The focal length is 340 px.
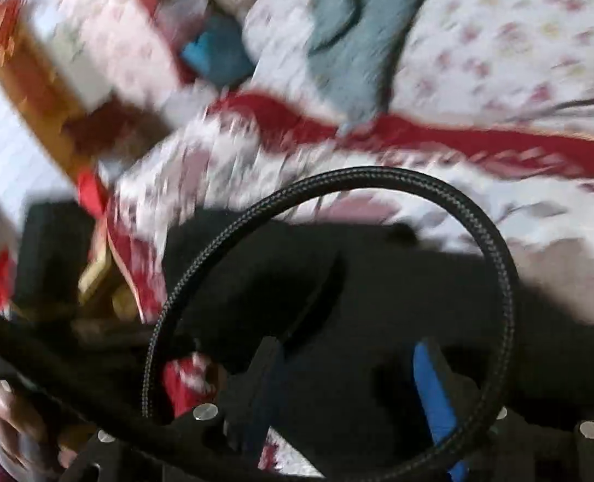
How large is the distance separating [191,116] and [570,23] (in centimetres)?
164.4

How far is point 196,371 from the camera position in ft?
0.929

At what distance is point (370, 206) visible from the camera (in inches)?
12.69

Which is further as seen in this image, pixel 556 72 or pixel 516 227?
pixel 556 72

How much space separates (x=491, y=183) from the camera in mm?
267

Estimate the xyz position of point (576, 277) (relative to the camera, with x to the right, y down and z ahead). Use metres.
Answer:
(0.165, 0.020, 0.150)

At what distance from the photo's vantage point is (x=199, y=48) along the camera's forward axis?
100.8 cm

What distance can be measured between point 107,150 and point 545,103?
1645 mm

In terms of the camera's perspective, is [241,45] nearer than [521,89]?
No

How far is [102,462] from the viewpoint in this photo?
58 mm

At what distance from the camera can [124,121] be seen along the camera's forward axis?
142.9 cm

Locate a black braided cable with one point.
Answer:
(483, 245)

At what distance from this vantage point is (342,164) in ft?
1.440

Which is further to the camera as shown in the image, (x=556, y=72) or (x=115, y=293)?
(x=115, y=293)

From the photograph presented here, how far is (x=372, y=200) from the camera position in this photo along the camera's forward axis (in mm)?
328

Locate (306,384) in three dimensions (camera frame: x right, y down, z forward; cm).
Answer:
(0.3, 7.7, 17.0)

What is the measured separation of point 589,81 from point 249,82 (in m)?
0.972

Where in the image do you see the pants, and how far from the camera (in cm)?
[395, 300], 17.0 cm

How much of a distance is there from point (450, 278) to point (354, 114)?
499 millimetres
